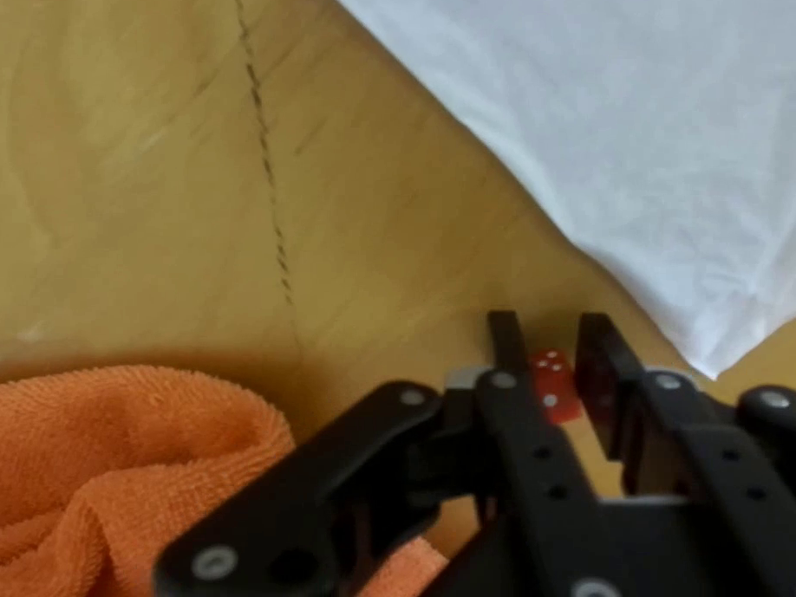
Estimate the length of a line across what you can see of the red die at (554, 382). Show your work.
Physical size ≈ 2.0 cm
Opposite edges: (546, 349), (565, 422)
Apparent size = √((565 - 546)² + (422 - 349)²) = 75 px
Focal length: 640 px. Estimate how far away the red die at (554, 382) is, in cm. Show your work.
Depth = focal length × physical size / apparent size = 640 × 2.0 / 75 = 17.1 cm
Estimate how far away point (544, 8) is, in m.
0.143
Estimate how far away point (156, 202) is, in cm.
16.2
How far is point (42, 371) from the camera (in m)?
0.180
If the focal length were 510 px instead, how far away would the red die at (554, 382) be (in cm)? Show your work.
Depth = focal length × physical size / apparent size = 510 × 2.0 / 75 = 13.6 cm
